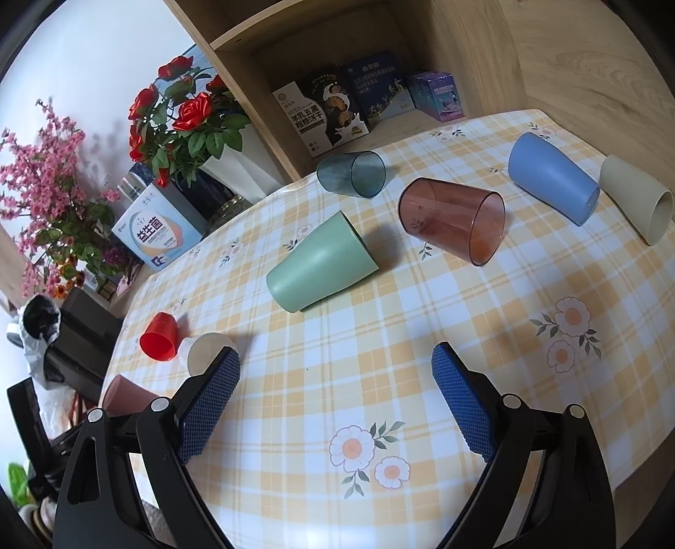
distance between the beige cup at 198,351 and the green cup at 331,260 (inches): 6.8
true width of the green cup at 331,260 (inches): 2.4
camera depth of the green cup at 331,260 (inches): 9.6
